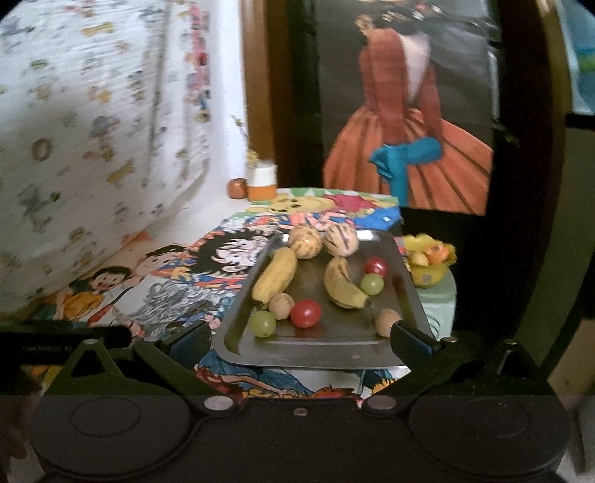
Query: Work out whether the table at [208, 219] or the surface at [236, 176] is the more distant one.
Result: the surface at [236, 176]
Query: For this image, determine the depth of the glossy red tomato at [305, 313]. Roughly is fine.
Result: 270 millimetres
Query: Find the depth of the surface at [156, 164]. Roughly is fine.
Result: 504 millimetres
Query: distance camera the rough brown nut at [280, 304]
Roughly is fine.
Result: 283 millimetres
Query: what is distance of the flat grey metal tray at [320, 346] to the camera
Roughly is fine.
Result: 251 millimetres
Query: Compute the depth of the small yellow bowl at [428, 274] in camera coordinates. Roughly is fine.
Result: 728 millimetres
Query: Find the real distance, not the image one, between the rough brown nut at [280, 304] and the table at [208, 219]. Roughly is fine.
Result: 417 millimetres
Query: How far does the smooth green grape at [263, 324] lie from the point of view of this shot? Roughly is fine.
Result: 264 millimetres
